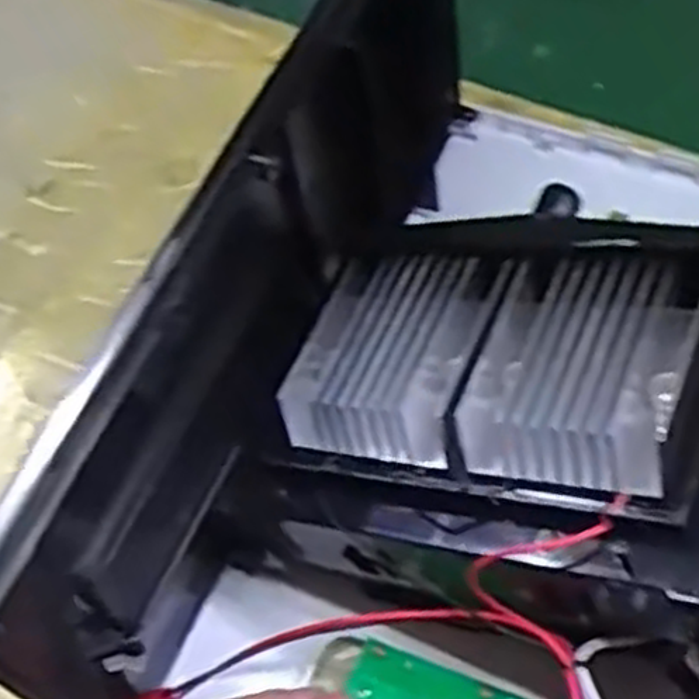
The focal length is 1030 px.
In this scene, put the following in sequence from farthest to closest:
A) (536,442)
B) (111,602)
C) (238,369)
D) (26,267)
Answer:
(26,267)
(238,369)
(111,602)
(536,442)

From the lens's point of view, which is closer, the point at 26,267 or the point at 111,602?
the point at 111,602

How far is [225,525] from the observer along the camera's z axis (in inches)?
15.35

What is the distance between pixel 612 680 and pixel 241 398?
6.70 inches

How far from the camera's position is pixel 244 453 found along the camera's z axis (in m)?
0.387

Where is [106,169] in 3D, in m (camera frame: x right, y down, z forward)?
(-0.118, -0.086, 0.529)

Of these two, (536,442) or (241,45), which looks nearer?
(536,442)

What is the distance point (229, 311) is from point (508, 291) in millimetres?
94

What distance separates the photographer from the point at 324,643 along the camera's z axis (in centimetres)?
38.1

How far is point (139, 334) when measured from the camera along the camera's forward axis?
30.1 cm

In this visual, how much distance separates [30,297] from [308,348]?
170 millimetres

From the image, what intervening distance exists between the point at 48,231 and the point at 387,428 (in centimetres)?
24.1

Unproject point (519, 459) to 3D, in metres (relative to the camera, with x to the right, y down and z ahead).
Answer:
(0.052, 0.034, 0.313)

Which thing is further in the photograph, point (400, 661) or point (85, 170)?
point (85, 170)

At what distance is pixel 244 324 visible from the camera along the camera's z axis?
36.9cm

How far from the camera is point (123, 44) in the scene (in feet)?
1.879

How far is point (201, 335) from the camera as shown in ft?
1.132

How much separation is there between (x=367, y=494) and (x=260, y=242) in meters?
0.093

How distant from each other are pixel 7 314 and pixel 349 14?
214 mm

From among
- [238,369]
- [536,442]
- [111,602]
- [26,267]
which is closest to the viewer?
[536,442]

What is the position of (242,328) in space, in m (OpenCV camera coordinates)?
(-0.037, -0.007, 0.369)

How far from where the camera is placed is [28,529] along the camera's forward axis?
27.0cm

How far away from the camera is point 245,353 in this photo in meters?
0.375
